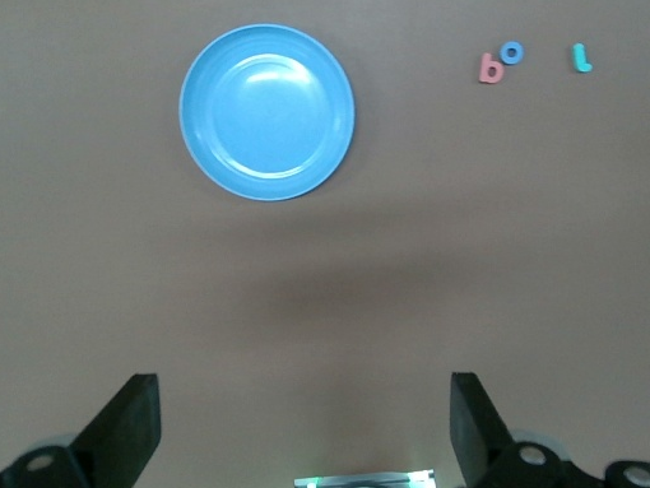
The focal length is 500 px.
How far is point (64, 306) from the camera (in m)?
0.634
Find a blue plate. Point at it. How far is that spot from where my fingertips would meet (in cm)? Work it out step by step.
Where the fingertips would meet: at (306, 383), depth: about 16.4 cm
Blue plate: at (267, 98), depth: about 57.2 cm
Forward = object depth - fingertip depth = 57.2 - 16.4 = 40.8 cm
Right of the fingertips: about -7.2 cm
Down from the fingertips: about -17.6 cm
Distance = sqrt(forward^2 + right^2 + down^2) = sqrt(40.8^2 + (-7.2)^2 + (-17.6)^2) = 45.0 cm
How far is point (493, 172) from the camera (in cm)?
59.1
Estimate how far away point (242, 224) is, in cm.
60.9
